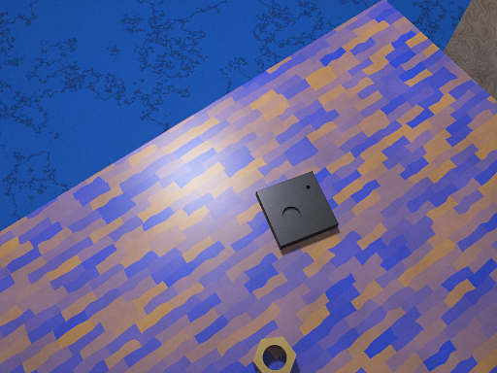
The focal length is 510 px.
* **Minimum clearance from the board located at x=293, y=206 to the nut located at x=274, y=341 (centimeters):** 8
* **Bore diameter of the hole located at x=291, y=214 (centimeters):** 2
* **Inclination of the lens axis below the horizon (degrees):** 66
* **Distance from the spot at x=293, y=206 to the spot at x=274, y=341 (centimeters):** 13
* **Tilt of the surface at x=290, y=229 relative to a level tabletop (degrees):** 0
